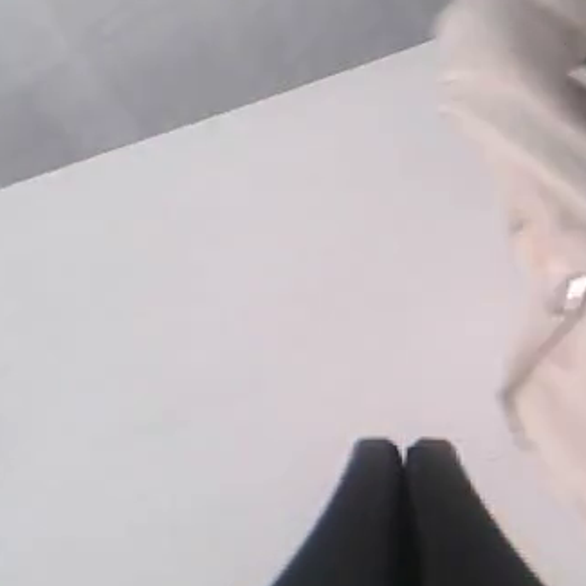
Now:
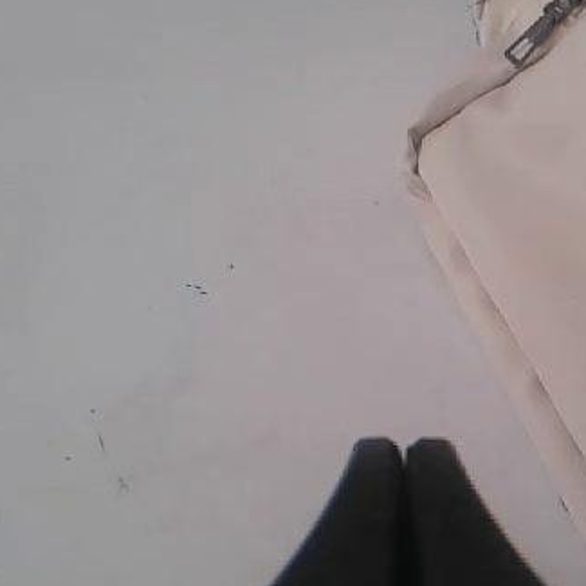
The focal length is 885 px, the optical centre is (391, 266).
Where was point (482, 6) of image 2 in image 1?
[514, 234]
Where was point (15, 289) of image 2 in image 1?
out of view
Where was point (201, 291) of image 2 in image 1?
out of view
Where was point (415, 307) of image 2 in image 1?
[561, 567]
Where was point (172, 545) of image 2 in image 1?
out of view
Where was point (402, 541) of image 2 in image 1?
on the gripper
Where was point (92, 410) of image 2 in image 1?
out of view
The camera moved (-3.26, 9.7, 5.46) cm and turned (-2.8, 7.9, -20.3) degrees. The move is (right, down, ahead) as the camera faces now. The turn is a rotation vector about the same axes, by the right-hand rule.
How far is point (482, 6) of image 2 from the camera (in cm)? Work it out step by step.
In image 1: (514, 234)
Lens distortion: small
Without the rotation = (514, 234) rotated by (2.8, -7.9, 20.3) degrees = (405, 215)
Disparity in y = 215 − 6 = 209 px
Pixels from centre = 215 − 266 = -51 px
Depth = (focal length × move down − pixels from centre × move ahead) ÷ disparity = (885 × 9.7 − (-51) × 5.46) ÷ 209 = (8584.5 − (-278.46)) ÷ 209 = 8862.96 ÷ 209 = 42.4 cm
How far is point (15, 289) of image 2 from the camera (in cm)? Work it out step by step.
In image 1: out of view, so can't triangulate
Depth by eye ≈ 31.1 cm
